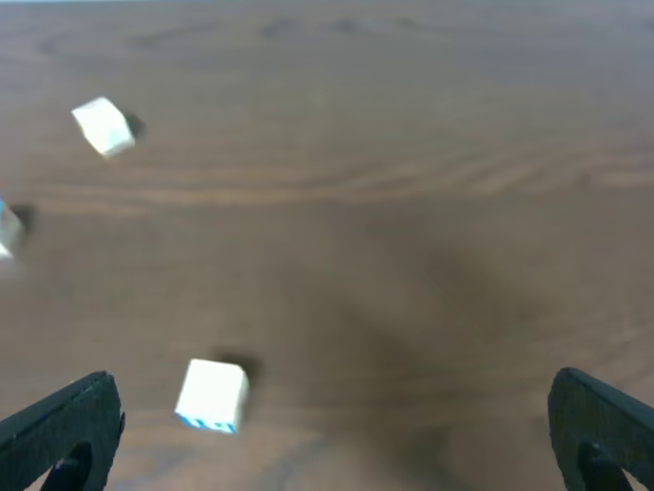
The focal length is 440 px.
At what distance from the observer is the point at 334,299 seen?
31.2 cm

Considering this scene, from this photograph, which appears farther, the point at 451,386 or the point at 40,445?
the point at 451,386

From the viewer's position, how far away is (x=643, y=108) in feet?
1.487

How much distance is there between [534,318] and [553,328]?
0.54 inches

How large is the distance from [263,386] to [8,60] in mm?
431

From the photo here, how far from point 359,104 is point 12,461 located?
1.345ft

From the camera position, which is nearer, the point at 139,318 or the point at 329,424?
the point at 329,424

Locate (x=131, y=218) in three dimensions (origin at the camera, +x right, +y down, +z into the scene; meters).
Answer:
(-0.152, -0.021, 0.342)

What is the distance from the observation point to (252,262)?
0.326 meters

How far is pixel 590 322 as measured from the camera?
311 mm

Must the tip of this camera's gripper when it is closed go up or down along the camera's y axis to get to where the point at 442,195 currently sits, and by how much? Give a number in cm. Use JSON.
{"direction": "up", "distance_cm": 7.6}

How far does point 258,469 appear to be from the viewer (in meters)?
0.249

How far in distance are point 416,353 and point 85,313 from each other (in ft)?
0.734

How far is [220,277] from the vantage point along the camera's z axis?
0.318 m

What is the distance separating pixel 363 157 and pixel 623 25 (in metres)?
0.422

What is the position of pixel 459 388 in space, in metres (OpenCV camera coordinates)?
(0.085, 0.091, 0.281)

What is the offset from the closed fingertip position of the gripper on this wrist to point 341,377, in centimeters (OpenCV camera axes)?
(0.9, 4.9, 18.6)

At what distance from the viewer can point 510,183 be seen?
1.258 feet

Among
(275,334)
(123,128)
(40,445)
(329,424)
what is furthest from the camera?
(123,128)

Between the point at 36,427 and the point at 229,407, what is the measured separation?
0.579 ft

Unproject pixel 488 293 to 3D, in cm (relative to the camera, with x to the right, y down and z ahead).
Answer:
(11.7, 3.5, 32.1)

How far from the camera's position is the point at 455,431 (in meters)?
0.266

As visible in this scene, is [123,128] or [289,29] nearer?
[123,128]

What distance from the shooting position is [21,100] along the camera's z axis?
1.353ft

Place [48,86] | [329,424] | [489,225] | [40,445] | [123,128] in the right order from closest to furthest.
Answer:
1. [40,445]
2. [329,424]
3. [489,225]
4. [123,128]
5. [48,86]

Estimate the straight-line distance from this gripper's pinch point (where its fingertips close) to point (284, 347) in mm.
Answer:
200

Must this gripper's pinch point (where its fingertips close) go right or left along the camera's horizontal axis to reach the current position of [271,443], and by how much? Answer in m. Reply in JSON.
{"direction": "left", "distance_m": 0.032}
